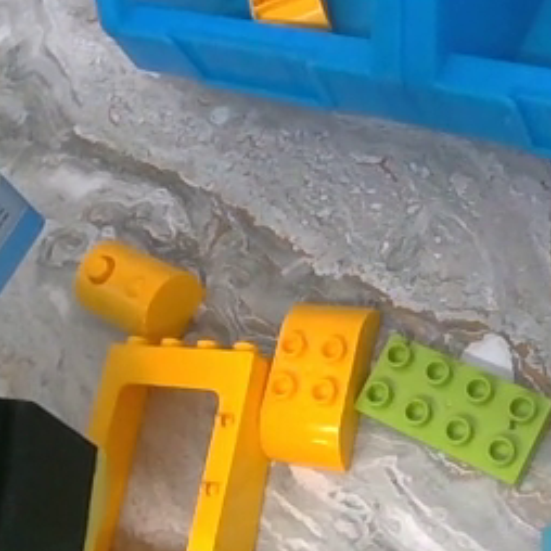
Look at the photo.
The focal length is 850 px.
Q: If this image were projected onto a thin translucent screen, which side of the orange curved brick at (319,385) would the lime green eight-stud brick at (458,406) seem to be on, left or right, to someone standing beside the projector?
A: right
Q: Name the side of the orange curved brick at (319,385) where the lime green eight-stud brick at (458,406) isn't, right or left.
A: left
